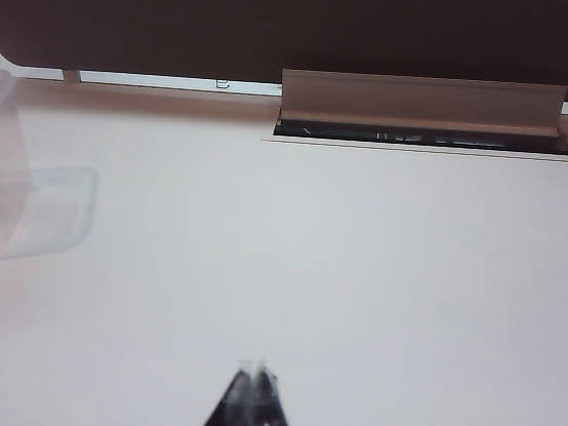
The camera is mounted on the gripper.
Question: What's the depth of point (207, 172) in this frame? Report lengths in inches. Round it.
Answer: 19 in

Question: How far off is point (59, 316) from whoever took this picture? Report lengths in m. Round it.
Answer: 0.31 m

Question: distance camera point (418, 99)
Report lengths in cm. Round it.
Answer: 62 cm

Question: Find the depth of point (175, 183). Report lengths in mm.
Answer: 461 mm

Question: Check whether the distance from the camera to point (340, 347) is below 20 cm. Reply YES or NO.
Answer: NO

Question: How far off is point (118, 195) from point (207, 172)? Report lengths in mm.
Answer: 91 mm

